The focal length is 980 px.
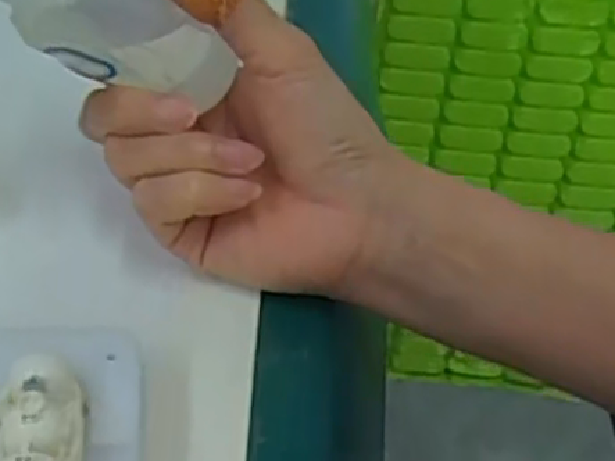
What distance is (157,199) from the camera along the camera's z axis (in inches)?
12.06

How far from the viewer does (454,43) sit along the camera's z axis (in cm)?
106.6

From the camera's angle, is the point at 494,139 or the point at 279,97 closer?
the point at 279,97

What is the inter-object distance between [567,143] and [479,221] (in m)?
0.832

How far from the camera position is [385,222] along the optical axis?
0.319 m

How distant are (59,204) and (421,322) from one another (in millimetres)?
136

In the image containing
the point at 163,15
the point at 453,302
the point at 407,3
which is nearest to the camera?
the point at 163,15

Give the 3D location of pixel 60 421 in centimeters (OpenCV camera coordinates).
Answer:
(-6.7, 5.1, 26.0)

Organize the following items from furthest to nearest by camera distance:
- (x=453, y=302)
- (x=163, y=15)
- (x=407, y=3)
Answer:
(x=407, y=3) > (x=453, y=302) > (x=163, y=15)

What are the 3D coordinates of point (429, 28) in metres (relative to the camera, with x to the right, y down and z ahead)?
(0.129, -0.214, 1.049)

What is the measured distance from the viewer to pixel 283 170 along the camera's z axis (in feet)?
1.035

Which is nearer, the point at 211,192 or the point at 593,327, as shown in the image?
the point at 211,192

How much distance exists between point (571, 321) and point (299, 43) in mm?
136

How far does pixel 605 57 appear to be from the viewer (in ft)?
3.528

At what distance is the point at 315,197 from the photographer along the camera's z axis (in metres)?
0.313

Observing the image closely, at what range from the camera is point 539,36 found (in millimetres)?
1057

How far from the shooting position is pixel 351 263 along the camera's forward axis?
318 mm

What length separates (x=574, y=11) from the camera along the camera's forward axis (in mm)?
1043

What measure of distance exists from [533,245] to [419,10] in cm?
73.4

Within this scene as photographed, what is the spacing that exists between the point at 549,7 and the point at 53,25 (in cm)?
83.5

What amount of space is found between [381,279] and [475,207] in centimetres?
4.3

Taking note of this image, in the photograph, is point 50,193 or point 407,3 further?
point 407,3

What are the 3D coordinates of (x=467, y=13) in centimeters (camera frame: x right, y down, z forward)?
(16.7, -22.8, 103.8)
